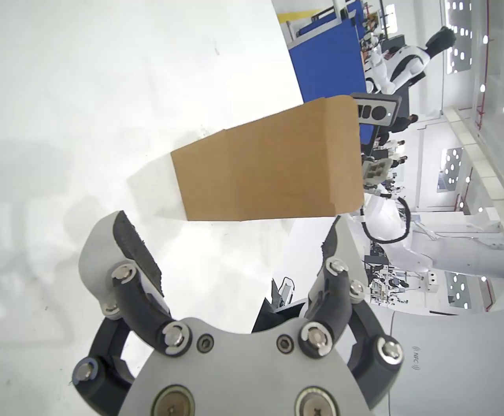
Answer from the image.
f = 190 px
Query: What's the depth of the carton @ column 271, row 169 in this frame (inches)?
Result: 5.5 in
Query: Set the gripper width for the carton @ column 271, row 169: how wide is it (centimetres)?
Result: 7.6 cm
